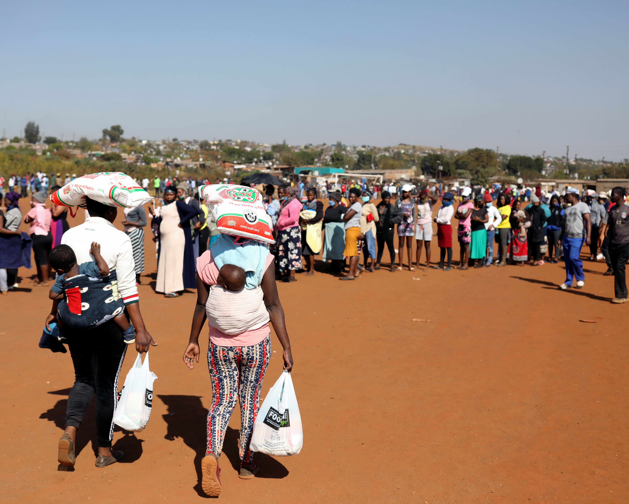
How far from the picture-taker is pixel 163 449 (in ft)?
13.9

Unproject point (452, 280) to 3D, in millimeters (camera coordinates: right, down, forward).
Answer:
(3181, 656, 11836)

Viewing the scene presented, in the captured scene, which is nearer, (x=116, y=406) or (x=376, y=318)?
(x=116, y=406)

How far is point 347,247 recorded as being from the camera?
37.6ft

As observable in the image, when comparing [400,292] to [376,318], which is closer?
[376,318]

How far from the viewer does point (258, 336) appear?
11.6 feet

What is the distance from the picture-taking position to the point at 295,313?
8.77m

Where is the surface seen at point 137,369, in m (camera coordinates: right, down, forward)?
(-1.30, 0.86, 3.78)

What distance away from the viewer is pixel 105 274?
3.58 metres

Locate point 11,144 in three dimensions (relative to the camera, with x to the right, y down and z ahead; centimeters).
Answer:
(-4054, -1431, 6869)

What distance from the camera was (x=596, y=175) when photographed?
75312mm

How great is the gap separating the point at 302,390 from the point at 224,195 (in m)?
2.76

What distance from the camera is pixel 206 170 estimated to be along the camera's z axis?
60.7 metres

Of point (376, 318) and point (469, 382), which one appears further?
point (376, 318)

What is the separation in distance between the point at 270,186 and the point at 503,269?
6434mm

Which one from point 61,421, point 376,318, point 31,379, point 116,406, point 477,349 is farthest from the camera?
point 376,318

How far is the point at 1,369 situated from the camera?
5.92 m

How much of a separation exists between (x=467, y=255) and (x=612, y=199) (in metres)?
4.45

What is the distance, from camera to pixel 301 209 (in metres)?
11.6

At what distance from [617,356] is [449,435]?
11.5ft

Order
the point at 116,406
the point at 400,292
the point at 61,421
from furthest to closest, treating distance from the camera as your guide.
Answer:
the point at 400,292 > the point at 61,421 > the point at 116,406

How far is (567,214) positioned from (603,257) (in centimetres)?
601

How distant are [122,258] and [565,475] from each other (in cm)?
373
